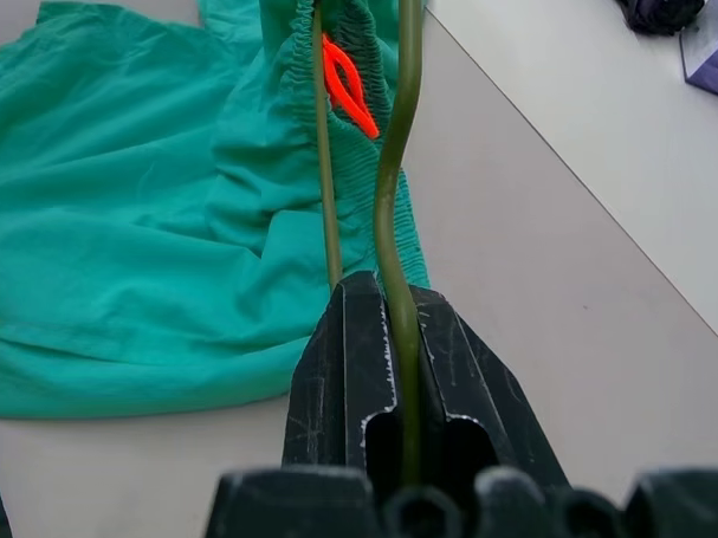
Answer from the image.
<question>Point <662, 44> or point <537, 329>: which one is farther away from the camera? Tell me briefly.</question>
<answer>The more distant is point <662, 44>.</answer>
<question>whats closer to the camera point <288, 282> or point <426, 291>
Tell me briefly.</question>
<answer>It looks like point <426, 291> is nearer.</answer>
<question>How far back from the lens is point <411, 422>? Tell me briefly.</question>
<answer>Point <411, 422> sits about 65 mm away.</answer>
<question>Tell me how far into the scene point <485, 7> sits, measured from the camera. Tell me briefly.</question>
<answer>Close to 449 mm.</answer>
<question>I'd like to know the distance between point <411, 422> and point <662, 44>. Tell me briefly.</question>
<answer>roughly 593 mm</answer>
